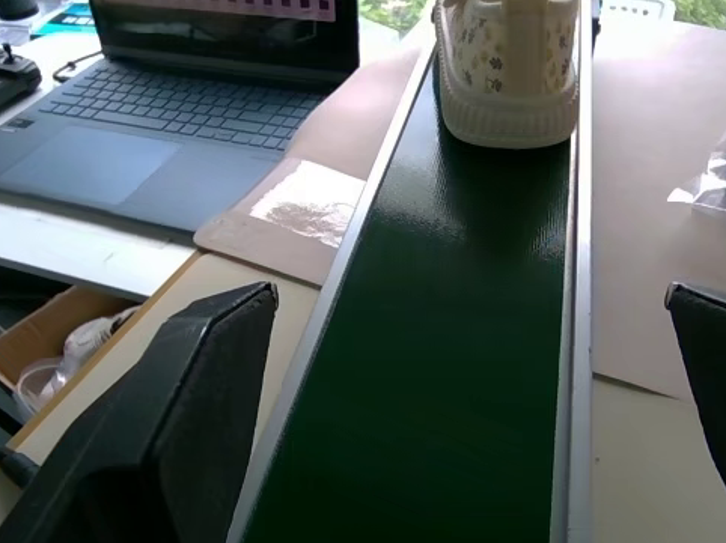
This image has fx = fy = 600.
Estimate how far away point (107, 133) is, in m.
0.54
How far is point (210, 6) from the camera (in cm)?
57.2
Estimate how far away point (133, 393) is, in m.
0.07
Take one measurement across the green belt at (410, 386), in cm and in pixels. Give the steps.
Physical size ~ 7.9 cm
Endpoints: (316, 350), (553, 442)
Apparent size = sqrt((553 - 316)**2 + (442 - 350)**2) = 254 px
